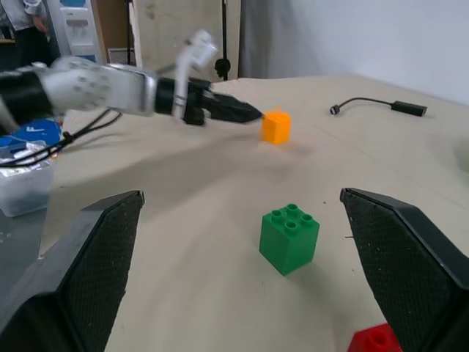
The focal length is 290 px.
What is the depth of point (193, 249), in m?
0.24
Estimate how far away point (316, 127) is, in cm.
48.3
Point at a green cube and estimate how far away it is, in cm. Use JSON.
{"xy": [289, 237], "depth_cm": 20.4}
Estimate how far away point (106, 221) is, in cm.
7.5
